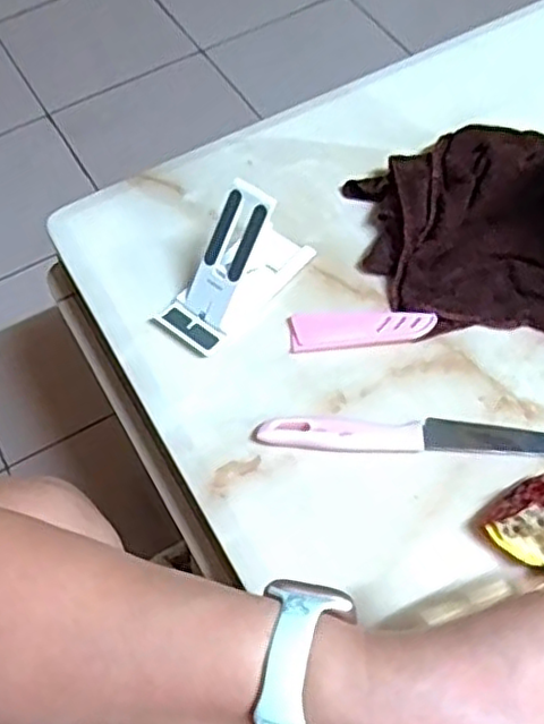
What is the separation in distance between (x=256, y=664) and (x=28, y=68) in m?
1.461

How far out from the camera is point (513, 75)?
64.9 cm

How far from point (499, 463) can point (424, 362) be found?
0.276 ft

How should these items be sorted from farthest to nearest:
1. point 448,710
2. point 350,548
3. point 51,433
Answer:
1. point 51,433
2. point 350,548
3. point 448,710

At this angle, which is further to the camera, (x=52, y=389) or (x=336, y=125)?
(x=52, y=389)

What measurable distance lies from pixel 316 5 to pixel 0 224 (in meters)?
0.737

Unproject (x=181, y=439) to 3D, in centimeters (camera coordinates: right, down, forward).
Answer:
(-5.9, 5.0, 48.4)

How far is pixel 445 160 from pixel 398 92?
110 millimetres

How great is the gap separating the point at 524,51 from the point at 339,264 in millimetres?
271

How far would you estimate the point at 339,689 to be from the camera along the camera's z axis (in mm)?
261

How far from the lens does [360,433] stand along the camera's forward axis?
47.2cm

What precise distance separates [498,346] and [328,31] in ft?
3.804

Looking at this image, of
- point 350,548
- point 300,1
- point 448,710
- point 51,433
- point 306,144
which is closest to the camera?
point 448,710

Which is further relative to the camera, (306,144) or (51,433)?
(51,433)

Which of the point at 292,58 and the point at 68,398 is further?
the point at 292,58

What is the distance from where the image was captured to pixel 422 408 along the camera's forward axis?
0.492 metres

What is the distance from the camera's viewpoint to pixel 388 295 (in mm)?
537

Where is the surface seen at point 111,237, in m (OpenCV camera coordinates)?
(-0.122, -0.094, 0.574)

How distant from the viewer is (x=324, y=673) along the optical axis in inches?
10.40

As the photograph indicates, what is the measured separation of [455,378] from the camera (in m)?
0.502

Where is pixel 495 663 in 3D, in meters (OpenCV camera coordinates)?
(0.080, 0.108, 0.264)

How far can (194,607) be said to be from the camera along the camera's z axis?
11.09 inches

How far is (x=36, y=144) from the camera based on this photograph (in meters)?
1.375
